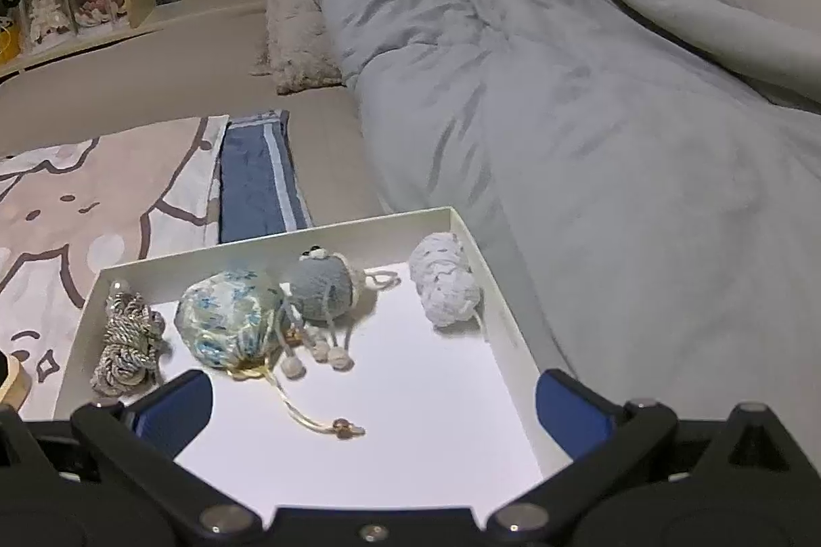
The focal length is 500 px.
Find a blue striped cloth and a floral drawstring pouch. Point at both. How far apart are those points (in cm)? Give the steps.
Blue striped cloth: at (259, 185), depth ≈ 55.6 cm
Floral drawstring pouch: at (228, 317), depth ≈ 36.9 cm
Difference in the image plane ≈ 12.6 cm
Depth difference = 55.6 - 36.9 = 18.7 cm
Distance = sqrt(difference in the image plane^2 + depth difference^2) = sqrt(12.6^2 + 18.7^2) = 22.5 cm
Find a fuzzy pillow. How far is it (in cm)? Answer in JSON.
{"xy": [296, 36], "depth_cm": 79.2}
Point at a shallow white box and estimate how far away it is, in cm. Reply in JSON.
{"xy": [493, 277], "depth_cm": 35.4}
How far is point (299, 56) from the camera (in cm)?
78.6
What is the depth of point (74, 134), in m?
0.718
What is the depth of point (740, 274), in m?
0.230
